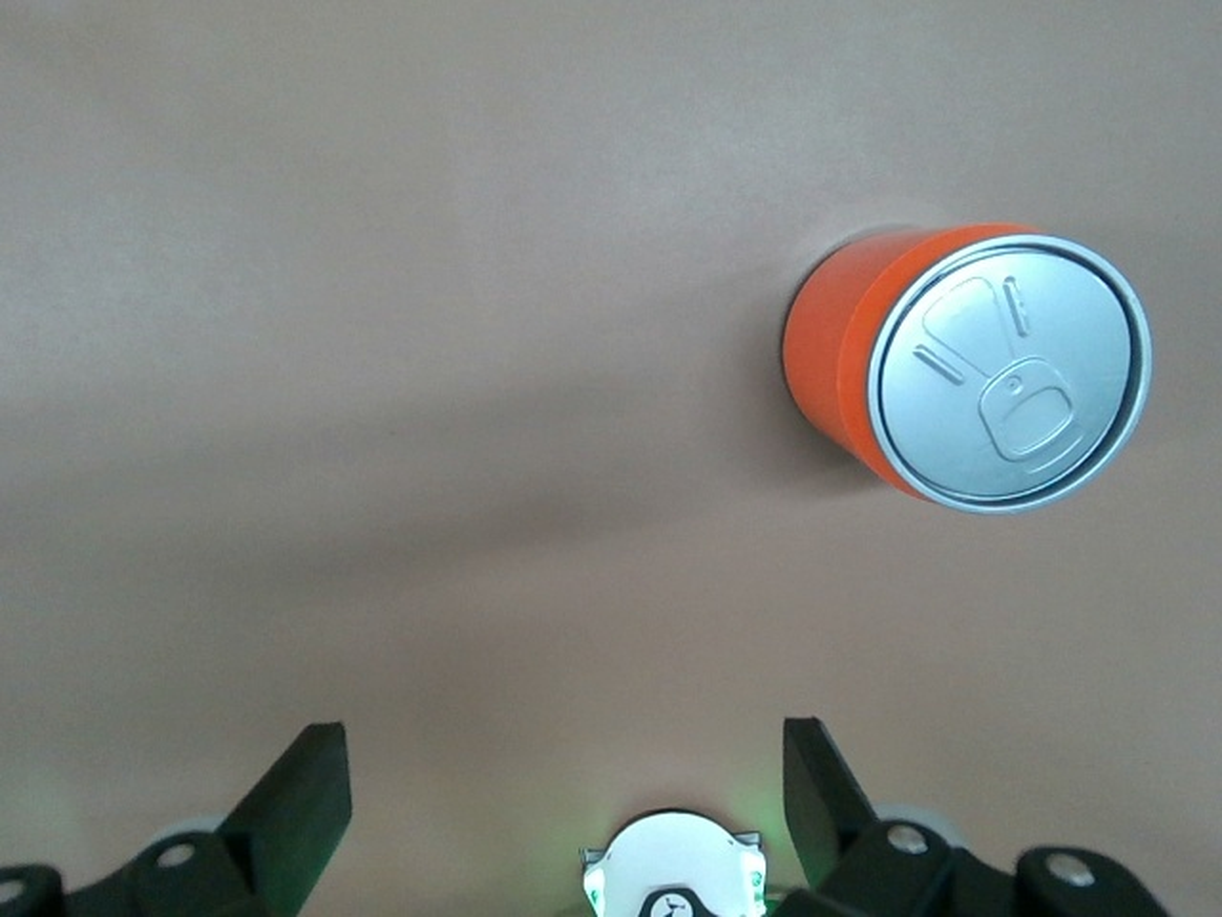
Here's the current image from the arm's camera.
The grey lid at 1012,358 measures 163 mm across.
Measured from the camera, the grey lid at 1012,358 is 423 mm away.
